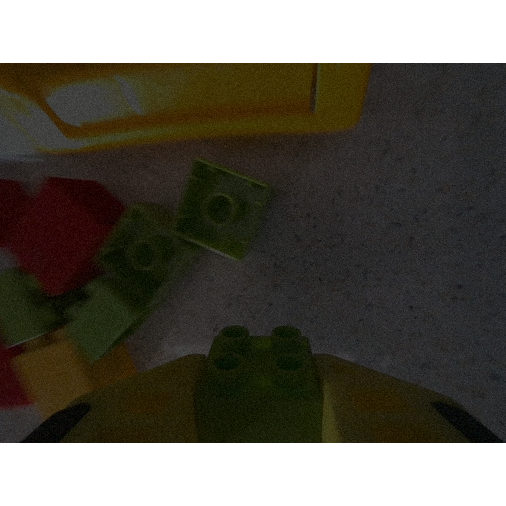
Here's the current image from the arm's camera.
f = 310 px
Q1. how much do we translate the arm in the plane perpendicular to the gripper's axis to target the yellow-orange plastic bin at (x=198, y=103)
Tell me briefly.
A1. Roughly 2.0 cm to the left and 7.2 cm up.

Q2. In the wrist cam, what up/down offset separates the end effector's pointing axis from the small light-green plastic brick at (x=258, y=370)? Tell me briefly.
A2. Target offset 0.8 cm up.

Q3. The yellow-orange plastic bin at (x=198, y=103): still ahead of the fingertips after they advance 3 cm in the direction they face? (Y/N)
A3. Y

